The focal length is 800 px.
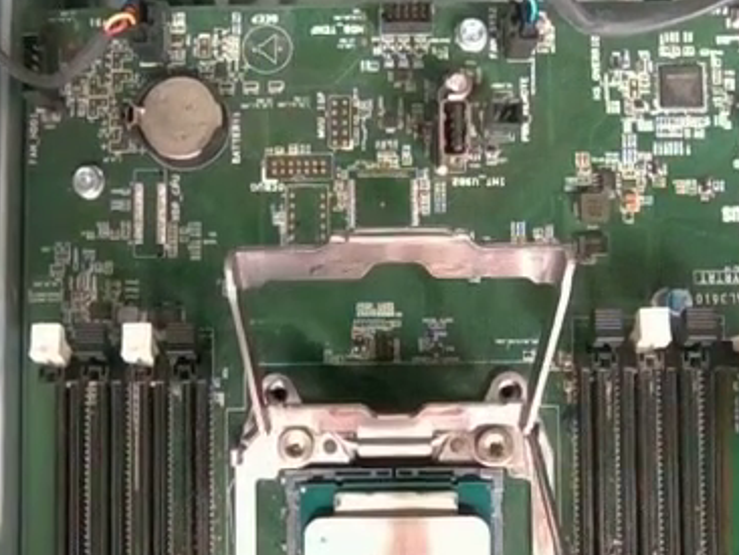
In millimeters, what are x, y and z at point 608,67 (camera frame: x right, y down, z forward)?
(59, -52, 201)

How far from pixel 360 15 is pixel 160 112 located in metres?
0.06

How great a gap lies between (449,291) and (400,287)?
0.46 inches

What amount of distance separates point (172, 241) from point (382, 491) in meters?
0.08

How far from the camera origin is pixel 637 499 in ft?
0.62

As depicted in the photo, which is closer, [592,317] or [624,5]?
[592,317]

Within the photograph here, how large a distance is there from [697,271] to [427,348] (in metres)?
0.07

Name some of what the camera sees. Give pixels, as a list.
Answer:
- cpu cover (396, 253)

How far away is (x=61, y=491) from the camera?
0.19 m

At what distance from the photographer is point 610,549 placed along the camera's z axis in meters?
0.19

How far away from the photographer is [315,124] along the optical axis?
0.20 metres

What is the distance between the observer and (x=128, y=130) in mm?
193

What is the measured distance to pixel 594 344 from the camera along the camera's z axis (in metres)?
0.18

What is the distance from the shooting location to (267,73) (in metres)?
0.20

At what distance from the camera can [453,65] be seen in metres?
0.20

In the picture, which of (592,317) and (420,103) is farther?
(420,103)

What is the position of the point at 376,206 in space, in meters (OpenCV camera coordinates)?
(0.002, -0.017, 0.197)
